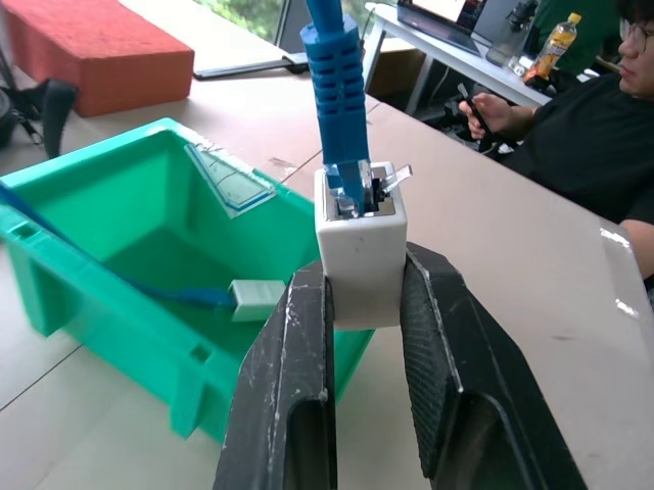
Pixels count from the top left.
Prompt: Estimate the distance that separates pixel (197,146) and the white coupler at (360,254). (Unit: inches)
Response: 8.0 inches

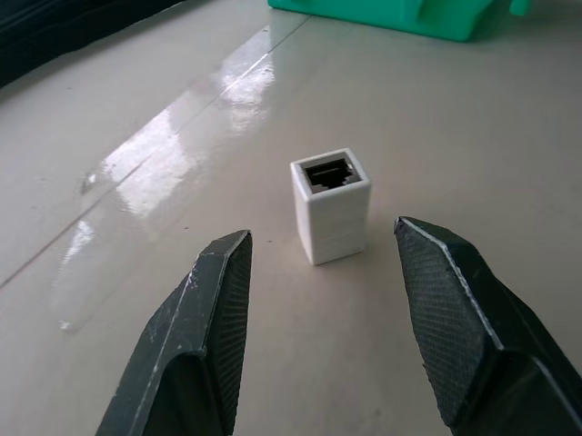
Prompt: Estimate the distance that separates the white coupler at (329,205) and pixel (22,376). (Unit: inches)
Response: 4.3 inches

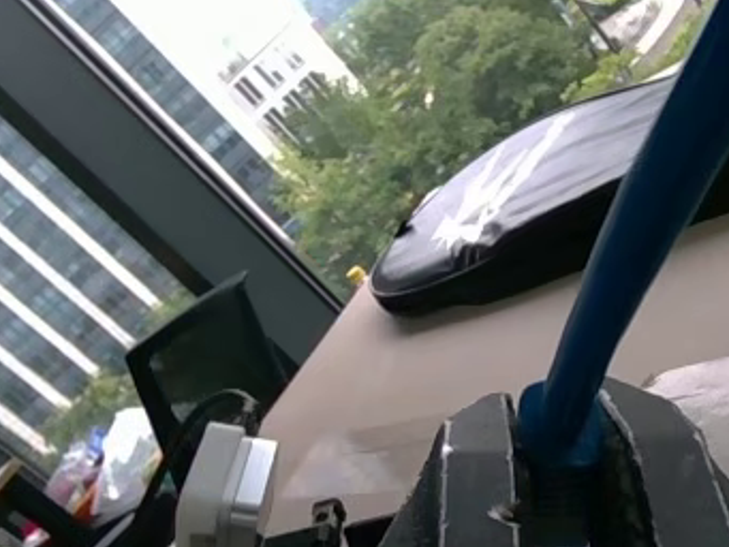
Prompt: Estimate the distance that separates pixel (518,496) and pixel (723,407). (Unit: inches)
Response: 11.2 inches

